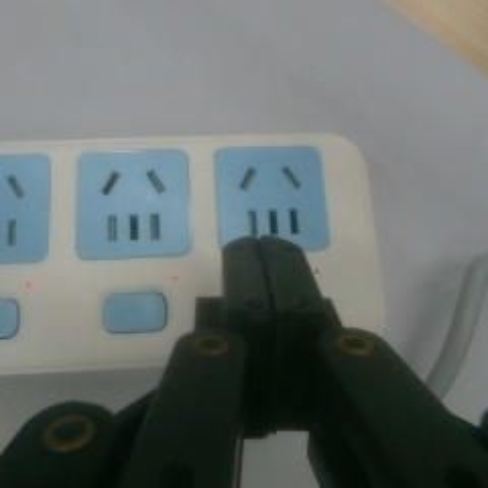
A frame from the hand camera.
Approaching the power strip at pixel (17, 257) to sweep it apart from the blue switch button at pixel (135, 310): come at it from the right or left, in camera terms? right
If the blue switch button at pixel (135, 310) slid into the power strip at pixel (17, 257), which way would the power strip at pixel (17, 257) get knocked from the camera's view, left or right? left
